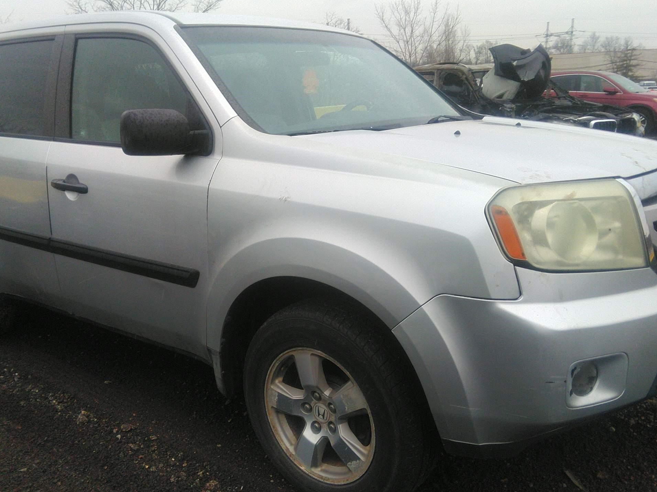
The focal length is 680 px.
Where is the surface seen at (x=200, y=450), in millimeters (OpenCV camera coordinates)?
(-559, 897, 2897)

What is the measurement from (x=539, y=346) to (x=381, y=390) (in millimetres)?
527

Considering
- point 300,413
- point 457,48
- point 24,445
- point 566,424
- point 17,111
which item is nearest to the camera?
point 566,424

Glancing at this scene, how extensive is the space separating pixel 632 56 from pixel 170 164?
146 ft

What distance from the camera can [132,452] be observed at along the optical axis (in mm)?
2882

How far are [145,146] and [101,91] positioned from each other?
32.1 inches

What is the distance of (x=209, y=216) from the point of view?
2521 millimetres

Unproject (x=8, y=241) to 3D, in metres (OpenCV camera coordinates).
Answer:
(-1.65, -0.02, 3.45)

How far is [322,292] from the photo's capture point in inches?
90.9

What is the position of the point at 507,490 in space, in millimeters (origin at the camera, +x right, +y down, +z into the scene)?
(690, 943, 2585)

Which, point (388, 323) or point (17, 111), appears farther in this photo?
point (17, 111)

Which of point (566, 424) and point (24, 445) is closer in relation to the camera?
point (566, 424)

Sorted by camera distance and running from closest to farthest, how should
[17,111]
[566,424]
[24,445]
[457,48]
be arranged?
[566,424]
[24,445]
[17,111]
[457,48]

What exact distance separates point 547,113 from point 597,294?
8315 mm

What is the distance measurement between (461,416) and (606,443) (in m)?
1.19

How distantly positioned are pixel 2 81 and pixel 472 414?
302cm

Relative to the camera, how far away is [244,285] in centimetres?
242

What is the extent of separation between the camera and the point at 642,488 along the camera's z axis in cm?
254

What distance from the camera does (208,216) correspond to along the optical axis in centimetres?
252

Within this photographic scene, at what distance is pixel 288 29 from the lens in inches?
133

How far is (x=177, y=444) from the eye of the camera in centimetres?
295

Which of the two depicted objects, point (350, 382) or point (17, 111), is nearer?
point (350, 382)

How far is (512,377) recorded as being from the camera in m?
1.91
